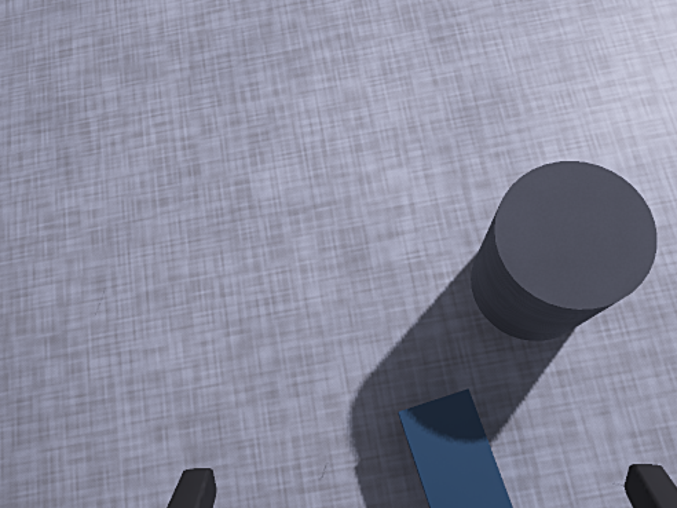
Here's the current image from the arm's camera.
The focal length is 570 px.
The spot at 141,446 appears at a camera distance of 23.8 cm.
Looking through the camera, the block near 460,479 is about 20.3 cm away.
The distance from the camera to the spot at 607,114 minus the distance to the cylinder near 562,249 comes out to 8.0 cm.
